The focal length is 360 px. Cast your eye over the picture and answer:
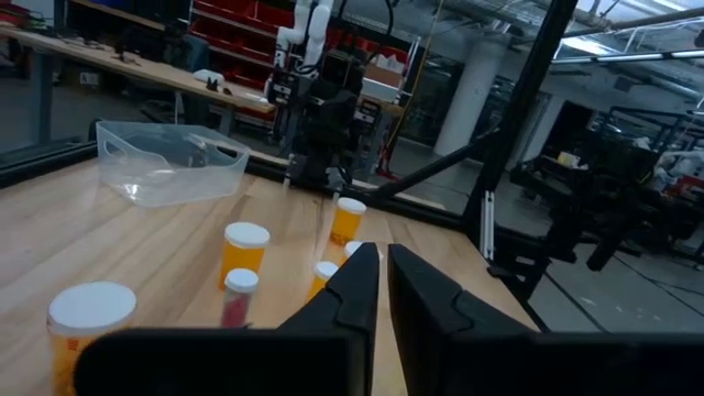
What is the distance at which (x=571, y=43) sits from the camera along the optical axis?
449.2 centimetres

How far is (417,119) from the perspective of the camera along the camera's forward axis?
5115 millimetres

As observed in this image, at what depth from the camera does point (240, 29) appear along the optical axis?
397.5 centimetres

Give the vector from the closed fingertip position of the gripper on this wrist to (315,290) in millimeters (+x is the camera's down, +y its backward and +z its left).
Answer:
(74, -259, 51)

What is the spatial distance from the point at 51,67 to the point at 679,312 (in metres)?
5.11

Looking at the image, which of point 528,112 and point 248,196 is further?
point 528,112

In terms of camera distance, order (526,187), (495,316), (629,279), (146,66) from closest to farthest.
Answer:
(495,316) < (526,187) < (146,66) < (629,279)

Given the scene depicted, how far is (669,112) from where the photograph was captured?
431.1 cm

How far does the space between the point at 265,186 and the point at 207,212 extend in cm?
18.8

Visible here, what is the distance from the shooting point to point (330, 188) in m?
0.75

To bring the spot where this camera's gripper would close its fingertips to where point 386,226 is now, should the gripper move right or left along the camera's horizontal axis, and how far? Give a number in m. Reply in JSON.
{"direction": "right", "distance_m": 0.053}

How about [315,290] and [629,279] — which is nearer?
[315,290]

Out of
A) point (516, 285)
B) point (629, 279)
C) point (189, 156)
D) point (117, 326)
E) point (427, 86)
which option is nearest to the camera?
point (117, 326)

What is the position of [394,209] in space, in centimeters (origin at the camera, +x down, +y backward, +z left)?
(1.8, -78.2, -8.7)

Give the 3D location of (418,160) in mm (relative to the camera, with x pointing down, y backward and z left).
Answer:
(-553, -4788, -859)

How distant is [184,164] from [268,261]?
33.5cm

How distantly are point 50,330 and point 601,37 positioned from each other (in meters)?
5.67

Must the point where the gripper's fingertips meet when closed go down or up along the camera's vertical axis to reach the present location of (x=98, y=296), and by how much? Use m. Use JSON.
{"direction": "down", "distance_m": 0.044}

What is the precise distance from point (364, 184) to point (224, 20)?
3926 millimetres

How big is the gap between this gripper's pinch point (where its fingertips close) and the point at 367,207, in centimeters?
66.6

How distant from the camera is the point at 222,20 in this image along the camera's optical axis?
392.8 centimetres

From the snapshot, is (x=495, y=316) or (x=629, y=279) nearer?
(x=495, y=316)

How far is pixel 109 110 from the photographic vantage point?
3.75 m

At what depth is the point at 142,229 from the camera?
0.44 metres

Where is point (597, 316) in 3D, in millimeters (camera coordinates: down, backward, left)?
(788, -2411, -1665)

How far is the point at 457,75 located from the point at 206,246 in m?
5.13

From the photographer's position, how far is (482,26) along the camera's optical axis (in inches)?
188.83
